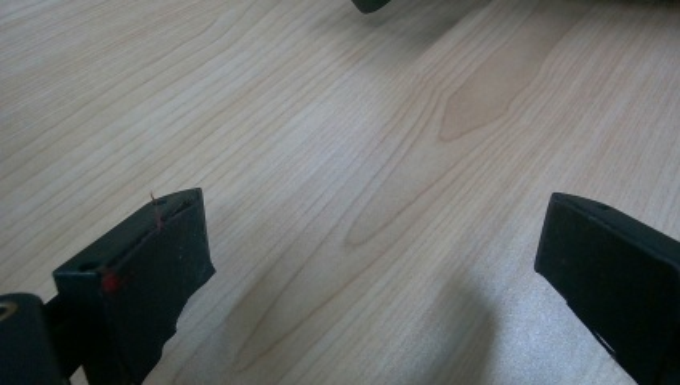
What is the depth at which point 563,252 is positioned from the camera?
82mm

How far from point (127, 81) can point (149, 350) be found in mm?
135

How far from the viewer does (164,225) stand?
70 millimetres

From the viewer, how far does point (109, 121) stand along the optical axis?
144 millimetres

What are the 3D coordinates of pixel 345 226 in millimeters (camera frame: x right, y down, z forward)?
(2, 12, 121)

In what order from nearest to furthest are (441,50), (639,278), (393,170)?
1. (639,278)
2. (393,170)
3. (441,50)

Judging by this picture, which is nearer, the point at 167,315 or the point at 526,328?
the point at 167,315

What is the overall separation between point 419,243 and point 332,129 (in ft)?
0.19

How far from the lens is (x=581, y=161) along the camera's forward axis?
0.443ft

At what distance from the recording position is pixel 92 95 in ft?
0.50

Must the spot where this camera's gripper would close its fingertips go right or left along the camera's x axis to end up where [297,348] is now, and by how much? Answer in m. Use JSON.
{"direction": "left", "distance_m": 0.022}

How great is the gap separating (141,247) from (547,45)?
192mm

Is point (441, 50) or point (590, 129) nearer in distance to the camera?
point (590, 129)

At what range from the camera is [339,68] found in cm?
16.0

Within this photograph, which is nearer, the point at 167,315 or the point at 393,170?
the point at 167,315

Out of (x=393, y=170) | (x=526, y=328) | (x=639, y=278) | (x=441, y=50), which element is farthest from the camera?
(x=441, y=50)

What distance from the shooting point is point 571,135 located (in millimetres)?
141

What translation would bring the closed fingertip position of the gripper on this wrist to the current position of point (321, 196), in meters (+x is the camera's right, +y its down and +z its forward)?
(-0.016, -0.006, 0.013)

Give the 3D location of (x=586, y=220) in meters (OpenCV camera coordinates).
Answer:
(0.053, 0.006, 0.075)

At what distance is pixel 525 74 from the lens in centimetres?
15.8

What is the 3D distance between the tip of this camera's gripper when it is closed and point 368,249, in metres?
0.01

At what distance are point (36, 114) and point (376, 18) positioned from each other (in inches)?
6.33

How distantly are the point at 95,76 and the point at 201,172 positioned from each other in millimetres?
79

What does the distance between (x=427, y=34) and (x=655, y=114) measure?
0.10 meters

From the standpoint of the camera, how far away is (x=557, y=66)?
0.529 feet

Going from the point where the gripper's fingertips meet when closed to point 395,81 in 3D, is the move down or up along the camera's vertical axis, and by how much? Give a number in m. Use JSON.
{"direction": "up", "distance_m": 0.058}

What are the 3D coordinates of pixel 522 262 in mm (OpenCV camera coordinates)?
(60, 23, 115)
